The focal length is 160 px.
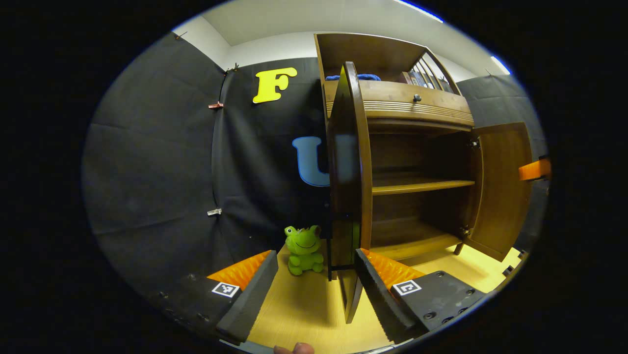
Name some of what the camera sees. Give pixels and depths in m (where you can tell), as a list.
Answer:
- wooden shoe cabinet (417, 105): 0.350 m
- light wooden floor (303, 314)
- green frog toy (303, 248): 0.528 m

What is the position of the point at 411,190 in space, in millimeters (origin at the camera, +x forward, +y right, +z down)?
(386, 285, 34)

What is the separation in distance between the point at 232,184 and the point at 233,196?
0.269ft

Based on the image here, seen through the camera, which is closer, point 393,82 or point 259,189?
point 393,82

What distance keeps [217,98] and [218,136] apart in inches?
12.45

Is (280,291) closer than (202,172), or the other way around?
(280,291)

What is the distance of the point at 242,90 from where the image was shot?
0.79 meters

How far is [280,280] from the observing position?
1.634 ft

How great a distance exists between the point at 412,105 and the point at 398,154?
14.96 inches

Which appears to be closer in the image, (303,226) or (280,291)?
(280,291)

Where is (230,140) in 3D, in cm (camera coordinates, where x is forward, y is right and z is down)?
(80.9, -48.6, -26.3)

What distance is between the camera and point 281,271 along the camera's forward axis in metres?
0.55

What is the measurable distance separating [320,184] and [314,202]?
124mm

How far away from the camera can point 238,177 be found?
0.84 metres

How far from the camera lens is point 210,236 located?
2.225 feet

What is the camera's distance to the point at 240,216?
2.798ft

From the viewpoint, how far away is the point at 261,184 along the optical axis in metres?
0.85

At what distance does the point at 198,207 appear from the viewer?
631 mm
